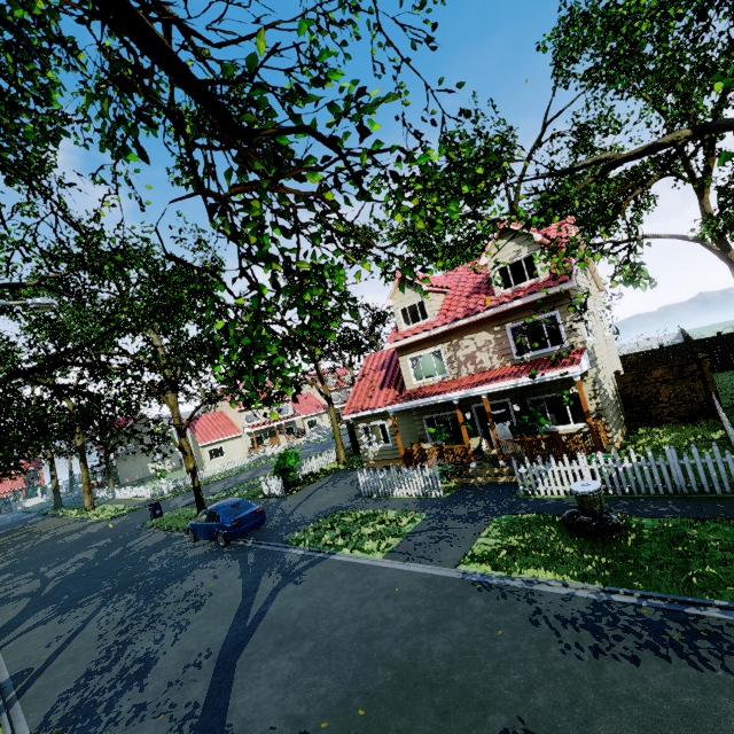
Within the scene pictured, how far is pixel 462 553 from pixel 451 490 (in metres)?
4.76

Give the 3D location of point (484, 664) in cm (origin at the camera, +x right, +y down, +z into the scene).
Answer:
(181, 458, 564)

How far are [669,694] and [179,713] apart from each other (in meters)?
7.35

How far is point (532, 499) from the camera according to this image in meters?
11.1

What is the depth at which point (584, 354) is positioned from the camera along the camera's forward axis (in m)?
12.6

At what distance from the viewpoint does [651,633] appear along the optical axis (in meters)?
5.44

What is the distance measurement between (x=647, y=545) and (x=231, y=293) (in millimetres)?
9166

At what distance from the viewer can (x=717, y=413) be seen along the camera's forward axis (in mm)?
13781

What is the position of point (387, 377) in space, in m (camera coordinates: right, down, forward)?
(1.17, 0.63, 21.31)

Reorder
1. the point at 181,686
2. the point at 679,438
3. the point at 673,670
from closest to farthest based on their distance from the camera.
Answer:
the point at 673,670 < the point at 181,686 < the point at 679,438

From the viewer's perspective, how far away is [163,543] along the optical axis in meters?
17.3

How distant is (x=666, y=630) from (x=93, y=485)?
215 ft

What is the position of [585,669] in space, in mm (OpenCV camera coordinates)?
(3056, 4227, 5133)

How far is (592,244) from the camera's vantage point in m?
20.9

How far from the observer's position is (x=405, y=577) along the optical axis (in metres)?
8.79

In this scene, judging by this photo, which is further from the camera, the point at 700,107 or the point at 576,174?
the point at 576,174

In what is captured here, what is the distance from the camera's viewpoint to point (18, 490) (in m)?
68.5

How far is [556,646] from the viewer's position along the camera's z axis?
5.65m

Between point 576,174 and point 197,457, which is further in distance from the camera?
point 197,457

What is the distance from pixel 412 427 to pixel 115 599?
13.7 metres

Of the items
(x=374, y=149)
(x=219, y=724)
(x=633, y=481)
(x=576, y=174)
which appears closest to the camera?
(x=374, y=149)

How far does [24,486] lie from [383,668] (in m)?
91.8

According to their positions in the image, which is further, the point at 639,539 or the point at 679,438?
the point at 679,438
